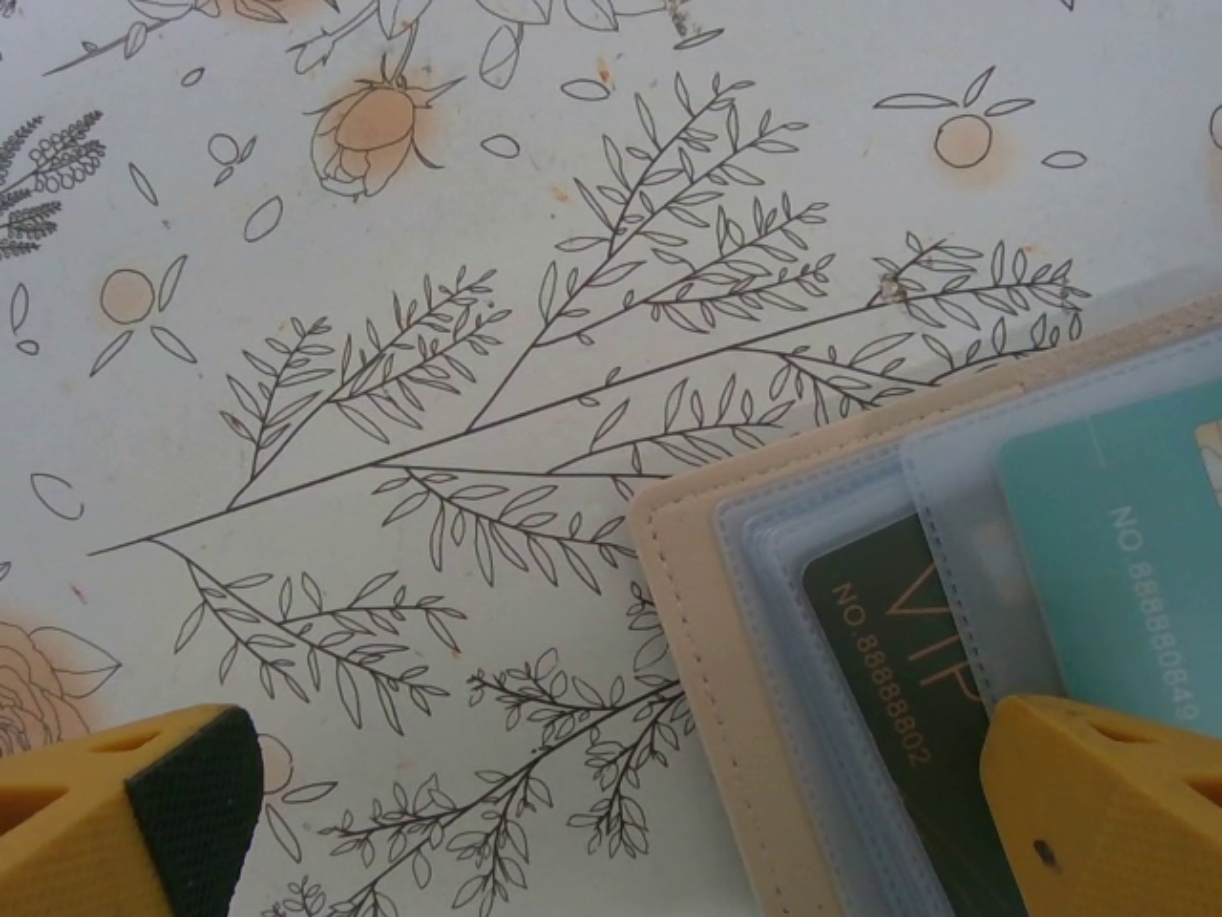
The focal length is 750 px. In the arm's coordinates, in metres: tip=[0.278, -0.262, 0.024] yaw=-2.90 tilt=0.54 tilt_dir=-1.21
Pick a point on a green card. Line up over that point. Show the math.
Green card: at (1127, 535)
Where the gripper would land: (626, 706)
Error right in the image ~ 0.066 m
Error up in the image ~ 0.024 m
Image right, in the arm's axes = (cos(yaw), sin(yaw)) = (cos(-2.90), sin(-2.90)) = (-0.971, -0.239)
Image up, in the arm's axes = (-sin(yaw), cos(yaw)) = (0.239, -0.971)
Move = error right * image right + error up * image up = 0.066 * (-0.971, -0.239) + 0.024 * (0.239, -0.971) = (-0.058, -0.039) m
Goal = tip + move = (0.278, -0.262) + (-0.058, -0.039) = (0.220, -0.301) m
Distance to move = sqrt((-0.058)**2 + (-0.039)**2) = 0.070 m
Lined up to begin with (within 0.02 m)? 0.070 >= 0.02, so no
